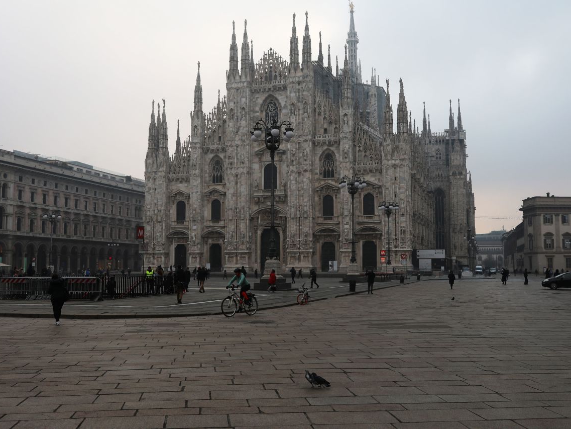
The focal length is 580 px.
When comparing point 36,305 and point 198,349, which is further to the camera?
point 36,305

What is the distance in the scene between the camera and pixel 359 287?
3553cm

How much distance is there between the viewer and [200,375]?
26.0 feet

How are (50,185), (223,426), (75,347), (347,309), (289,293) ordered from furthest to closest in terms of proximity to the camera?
1. (50,185)
2. (289,293)
3. (347,309)
4. (75,347)
5. (223,426)

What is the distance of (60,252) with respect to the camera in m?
73.3

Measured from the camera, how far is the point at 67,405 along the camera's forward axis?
6292 millimetres

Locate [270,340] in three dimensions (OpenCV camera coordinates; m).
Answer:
(-0.29, 2.48, 11.43)

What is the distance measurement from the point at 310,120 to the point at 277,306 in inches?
1649

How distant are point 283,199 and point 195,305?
41.2 m

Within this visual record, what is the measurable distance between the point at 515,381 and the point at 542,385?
0.34 meters

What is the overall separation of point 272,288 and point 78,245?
5530cm

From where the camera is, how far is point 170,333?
42.3ft

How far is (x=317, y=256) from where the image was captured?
196 ft

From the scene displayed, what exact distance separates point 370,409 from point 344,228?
5202 centimetres

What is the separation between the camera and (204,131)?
64.9m

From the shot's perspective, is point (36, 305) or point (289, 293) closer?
point (36, 305)

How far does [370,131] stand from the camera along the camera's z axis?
3085 inches

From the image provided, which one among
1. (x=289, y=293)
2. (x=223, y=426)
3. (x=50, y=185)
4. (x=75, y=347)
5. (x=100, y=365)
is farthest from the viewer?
(x=50, y=185)

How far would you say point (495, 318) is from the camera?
52.4ft

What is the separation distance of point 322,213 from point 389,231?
743 cm

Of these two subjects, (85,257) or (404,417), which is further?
(85,257)

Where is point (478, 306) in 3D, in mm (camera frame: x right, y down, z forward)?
(6987, 3302, 20824)

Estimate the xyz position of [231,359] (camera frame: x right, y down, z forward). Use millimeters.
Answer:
(-858, 2292, 9226)
